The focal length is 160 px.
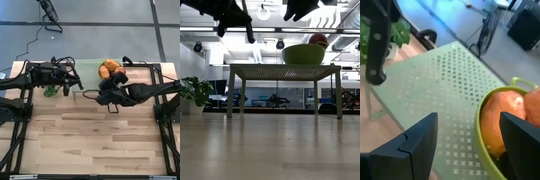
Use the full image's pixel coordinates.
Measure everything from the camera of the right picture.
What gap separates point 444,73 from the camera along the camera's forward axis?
0.32 meters

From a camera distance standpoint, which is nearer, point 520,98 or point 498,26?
point 520,98

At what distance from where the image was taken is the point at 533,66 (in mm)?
2345

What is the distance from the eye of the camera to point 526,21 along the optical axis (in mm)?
2367

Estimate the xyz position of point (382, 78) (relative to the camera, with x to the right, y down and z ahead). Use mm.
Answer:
(-74, -12, 180)

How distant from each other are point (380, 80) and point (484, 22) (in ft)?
5.99

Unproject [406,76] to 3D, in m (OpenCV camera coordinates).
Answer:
(-0.075, -0.023, 0.284)

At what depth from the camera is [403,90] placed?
0.865ft

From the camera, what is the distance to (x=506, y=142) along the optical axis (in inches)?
3.68

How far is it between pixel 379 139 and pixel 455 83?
20.6 cm

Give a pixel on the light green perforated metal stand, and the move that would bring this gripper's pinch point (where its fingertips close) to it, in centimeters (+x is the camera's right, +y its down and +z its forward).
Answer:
[442, 95], offset (-2.7, -0.9, 17.6)

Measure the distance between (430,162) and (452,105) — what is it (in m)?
0.19

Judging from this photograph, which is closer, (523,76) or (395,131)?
(395,131)

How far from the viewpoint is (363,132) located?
35.2 centimetres

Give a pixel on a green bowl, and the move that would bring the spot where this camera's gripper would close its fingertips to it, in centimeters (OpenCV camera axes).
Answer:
[479,141], offset (1.7, 3.9, 6.8)

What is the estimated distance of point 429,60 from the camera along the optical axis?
0.33m

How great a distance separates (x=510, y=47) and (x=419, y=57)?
2425 mm

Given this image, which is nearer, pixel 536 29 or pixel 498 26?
pixel 536 29

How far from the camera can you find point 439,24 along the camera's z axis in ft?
7.43
